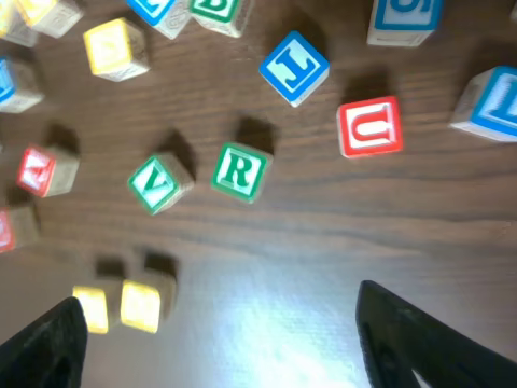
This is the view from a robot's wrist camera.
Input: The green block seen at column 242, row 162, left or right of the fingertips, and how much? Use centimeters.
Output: Right 2.0 centimeters
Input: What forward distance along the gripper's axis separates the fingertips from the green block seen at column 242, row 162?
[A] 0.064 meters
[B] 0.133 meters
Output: B
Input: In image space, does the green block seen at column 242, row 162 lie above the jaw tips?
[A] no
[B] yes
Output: B
